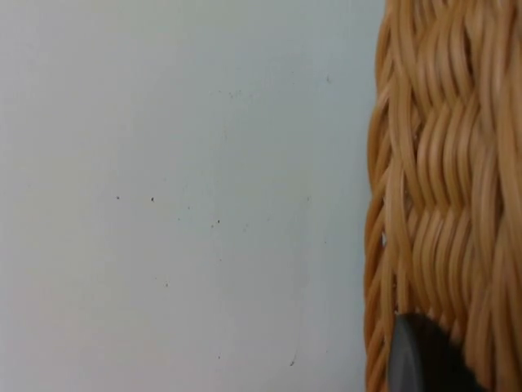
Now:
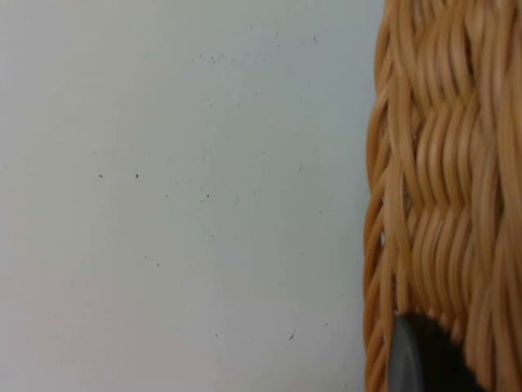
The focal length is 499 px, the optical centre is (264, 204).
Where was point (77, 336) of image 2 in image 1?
[84, 360]
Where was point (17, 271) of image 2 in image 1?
[31, 292]
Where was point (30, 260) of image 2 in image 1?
[45, 282]
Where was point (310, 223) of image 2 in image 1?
[316, 259]
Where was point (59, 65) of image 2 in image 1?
[88, 97]
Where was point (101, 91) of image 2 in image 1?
[125, 123]
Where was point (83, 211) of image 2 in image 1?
[99, 237]
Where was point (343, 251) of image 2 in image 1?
[347, 289]
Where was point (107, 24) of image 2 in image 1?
[135, 60]
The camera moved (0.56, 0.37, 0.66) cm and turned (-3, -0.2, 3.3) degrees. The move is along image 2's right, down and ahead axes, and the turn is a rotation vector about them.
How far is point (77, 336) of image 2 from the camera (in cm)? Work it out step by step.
Match in image 1: (84, 360)
Lens distortion: small
Without the rotation = (84, 360) rotated by (3, 0.2, -3.3) degrees = (97, 341)
Shift in x = 97 - 77 = 20 px
Pixels from centre = 97 - 264 = -167 px
Depth = (focal length * move right - pixels from centre * move ahead) / shift = (499 * 0.56 - (-167) * 0.66) / 20 = (279.44 - (-110.22)) / 20 = 389.66 / 20 = 19.5 cm
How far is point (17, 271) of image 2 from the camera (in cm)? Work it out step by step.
Match in image 1: (31, 292)
Lens distortion: small
Without the rotation = (31, 292) rotated by (3, 0.2, -3.3) degrees = (40, 278)
Shift in x = 40 - 17 = 23 px
Pixels from centre = 40 - 264 = -224 px
Depth = (focal length * move right - pixels from centre * move ahead) / shift = (499 * 0.56 - (-224) * 0.66) / 23 = (279.44 - (-147.84)) / 23 = 427.28 / 23 = 18.6 cm
